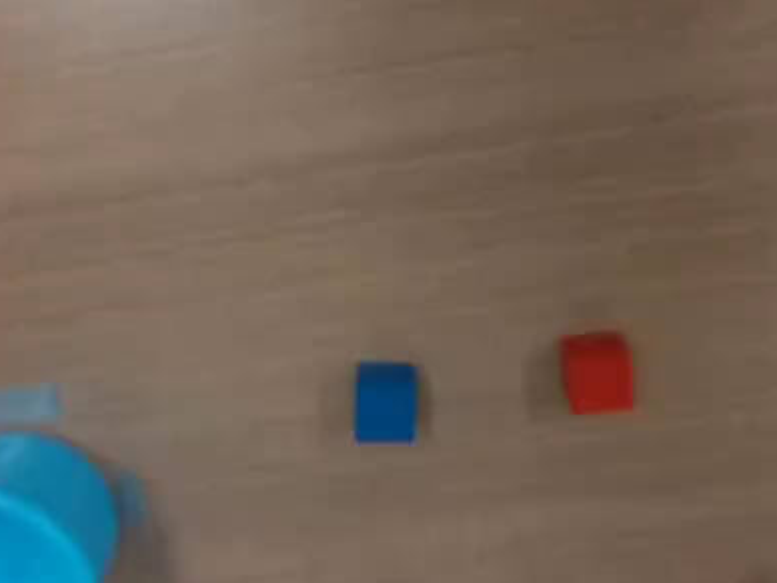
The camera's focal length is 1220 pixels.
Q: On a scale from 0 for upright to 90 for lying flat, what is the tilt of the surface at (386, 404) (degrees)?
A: 72°.
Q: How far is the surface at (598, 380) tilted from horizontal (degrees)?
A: 4°.
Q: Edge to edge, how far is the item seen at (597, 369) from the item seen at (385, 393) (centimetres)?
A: 5.9 cm.
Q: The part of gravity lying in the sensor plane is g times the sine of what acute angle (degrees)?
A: 16°.
